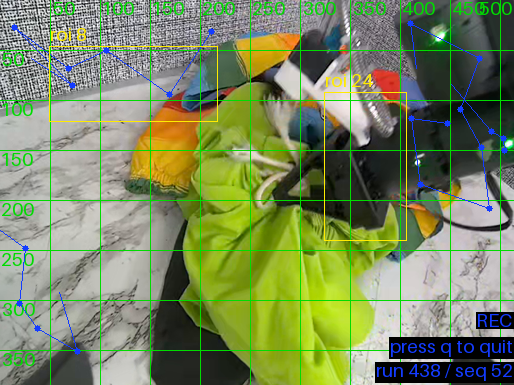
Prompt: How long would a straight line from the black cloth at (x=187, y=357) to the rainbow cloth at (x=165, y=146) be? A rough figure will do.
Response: 22cm

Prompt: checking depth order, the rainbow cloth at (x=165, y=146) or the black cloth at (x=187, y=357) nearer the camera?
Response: The black cloth

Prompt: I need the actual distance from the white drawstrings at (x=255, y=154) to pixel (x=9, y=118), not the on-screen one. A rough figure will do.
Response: 33cm

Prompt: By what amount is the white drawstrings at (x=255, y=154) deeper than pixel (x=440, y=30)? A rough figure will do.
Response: 13cm

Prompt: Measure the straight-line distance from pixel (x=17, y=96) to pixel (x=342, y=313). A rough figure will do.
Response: 48cm

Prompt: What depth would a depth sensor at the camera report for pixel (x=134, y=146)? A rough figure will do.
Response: 48cm

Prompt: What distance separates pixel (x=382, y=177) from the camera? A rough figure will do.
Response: 28cm

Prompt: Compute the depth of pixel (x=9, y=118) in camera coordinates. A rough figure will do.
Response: 46cm

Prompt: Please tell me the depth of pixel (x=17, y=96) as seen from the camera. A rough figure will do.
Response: 50cm

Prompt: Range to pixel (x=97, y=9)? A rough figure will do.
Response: 50cm

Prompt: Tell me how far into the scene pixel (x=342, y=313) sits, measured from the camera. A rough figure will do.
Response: 32cm

